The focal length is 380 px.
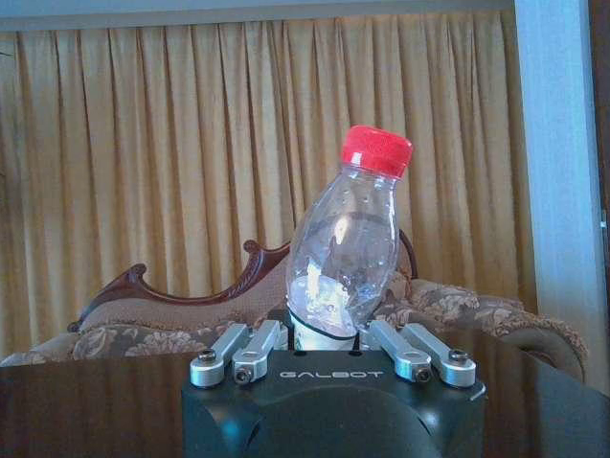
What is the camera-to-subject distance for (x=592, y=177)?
5.326 feet

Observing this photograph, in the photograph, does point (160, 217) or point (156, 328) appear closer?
point (156, 328)

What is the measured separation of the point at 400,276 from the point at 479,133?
144.9 centimetres

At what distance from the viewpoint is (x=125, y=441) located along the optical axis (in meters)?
0.38

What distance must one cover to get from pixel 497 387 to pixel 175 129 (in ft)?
7.52

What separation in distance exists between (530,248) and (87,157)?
9.489 ft

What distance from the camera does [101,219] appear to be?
230.6 cm

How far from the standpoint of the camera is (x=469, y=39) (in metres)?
2.49

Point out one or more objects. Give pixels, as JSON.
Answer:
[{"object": "bottle", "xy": [348, 240]}]

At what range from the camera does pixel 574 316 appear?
5.856 ft

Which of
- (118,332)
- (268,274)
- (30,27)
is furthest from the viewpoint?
(30,27)

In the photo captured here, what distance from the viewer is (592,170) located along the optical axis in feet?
5.32

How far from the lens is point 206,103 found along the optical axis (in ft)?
7.70

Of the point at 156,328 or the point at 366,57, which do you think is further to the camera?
the point at 366,57

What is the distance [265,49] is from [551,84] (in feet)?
5.24

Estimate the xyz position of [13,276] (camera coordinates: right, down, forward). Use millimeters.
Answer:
(-1791, 292, 2258)

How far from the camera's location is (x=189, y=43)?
7.678 ft

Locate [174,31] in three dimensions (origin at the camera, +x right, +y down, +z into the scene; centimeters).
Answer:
(-82.0, -124.6, 233.7)
